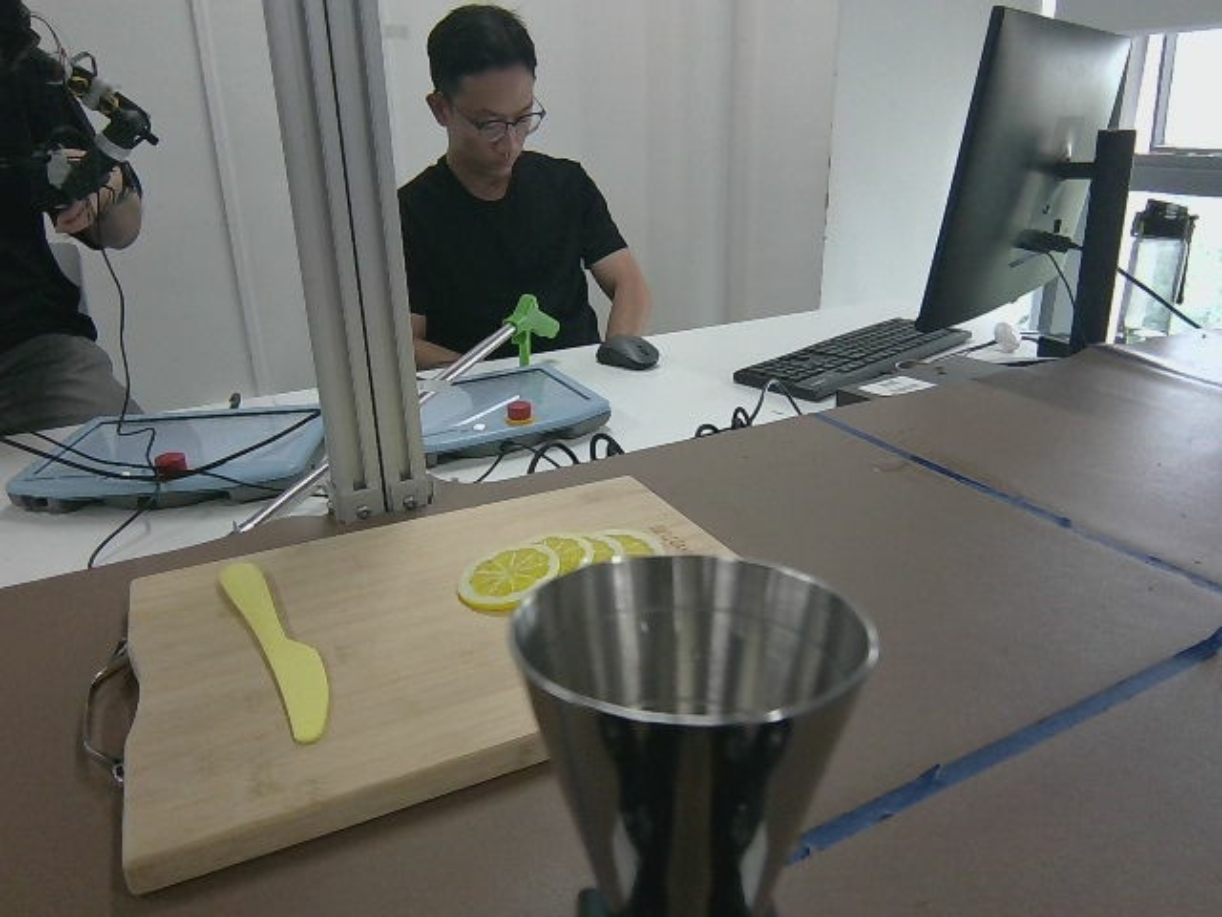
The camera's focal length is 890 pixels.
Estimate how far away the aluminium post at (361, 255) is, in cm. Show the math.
Real span ≈ 6.2 cm
Edges: (300, 263), (401, 250)
Apparent span = √((401 - 300)² + (263 - 250)²) = 102 px
Distance = focal length × real span / apparent span = 890 × 6.2 / 102 = 54.1 cm
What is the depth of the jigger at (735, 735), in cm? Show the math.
Real span ≈ 5.8 cm
Edges: (543, 735), (841, 735)
Apparent span = 841 - 543 = 298 px
Distance = focal length × real span / apparent span = 890 × 5.8 / 298 = 17.3 cm
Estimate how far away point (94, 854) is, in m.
0.346
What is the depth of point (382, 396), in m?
0.591
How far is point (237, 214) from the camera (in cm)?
226.8
